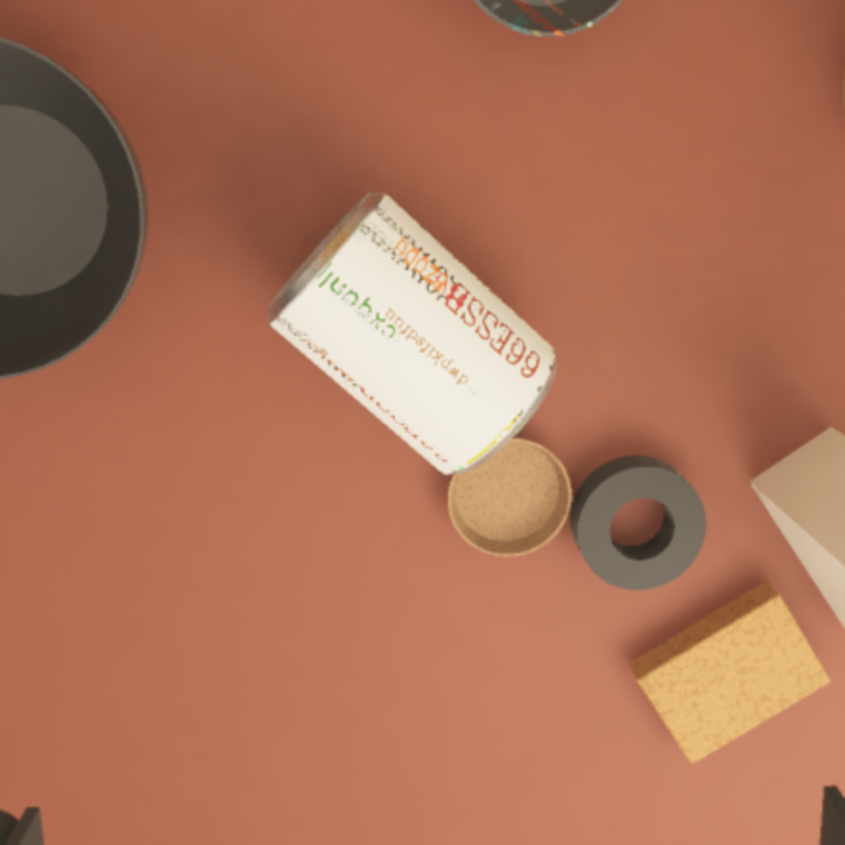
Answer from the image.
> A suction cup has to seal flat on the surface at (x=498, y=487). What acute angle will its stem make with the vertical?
roughly 0°
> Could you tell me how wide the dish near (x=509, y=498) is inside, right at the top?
roughly 5.7 cm
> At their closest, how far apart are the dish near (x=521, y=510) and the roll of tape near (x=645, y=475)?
roughly 0.4 cm
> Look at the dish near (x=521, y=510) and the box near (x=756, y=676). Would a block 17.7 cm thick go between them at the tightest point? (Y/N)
N
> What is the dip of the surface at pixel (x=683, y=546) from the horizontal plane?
roughly 1°
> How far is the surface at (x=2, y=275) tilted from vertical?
roughly 90°
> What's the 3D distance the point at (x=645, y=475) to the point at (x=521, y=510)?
roughly 6.3 cm
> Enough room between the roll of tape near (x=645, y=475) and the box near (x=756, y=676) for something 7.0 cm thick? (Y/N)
N
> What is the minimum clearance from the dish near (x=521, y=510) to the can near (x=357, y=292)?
roughly 0.8 cm
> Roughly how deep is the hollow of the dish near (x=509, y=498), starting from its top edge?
roughly 1.0 cm
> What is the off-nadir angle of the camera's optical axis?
roughly 16°
